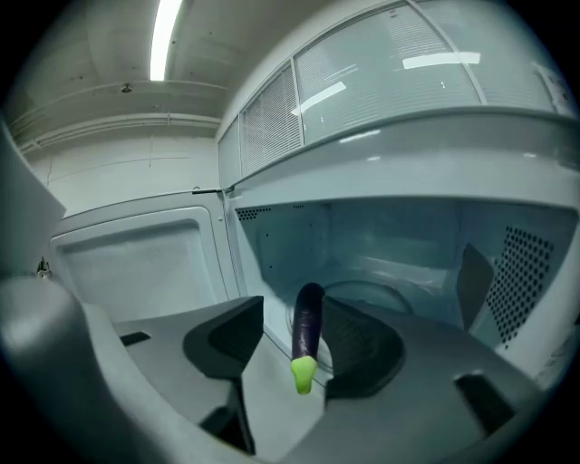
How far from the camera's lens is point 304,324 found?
14.4 centimetres

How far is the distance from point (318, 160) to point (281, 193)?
40 mm

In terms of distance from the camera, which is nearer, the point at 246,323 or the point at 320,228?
the point at 246,323

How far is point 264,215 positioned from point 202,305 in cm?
18.3

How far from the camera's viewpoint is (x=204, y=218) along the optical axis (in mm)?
172

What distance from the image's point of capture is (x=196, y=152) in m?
2.167

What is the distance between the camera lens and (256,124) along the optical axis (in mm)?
1275

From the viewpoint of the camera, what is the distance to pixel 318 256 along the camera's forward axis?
35.2 centimetres

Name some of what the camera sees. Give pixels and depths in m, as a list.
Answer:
- dark purple eggplant [308,328]: 0.138 m

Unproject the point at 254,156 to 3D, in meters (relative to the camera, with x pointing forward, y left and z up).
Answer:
(1.391, 0.389, 0.828)

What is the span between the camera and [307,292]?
0.190 meters

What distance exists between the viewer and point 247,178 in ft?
0.467

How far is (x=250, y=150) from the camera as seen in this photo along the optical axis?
4.692 feet

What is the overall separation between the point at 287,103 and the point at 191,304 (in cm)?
139.9

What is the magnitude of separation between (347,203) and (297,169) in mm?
278

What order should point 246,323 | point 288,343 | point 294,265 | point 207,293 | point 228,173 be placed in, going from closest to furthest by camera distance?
1. point 246,323
2. point 288,343
3. point 207,293
4. point 294,265
5. point 228,173

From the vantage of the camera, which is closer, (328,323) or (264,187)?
(328,323)

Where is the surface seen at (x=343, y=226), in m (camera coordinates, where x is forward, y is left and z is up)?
(0.343, -0.143, 0.012)
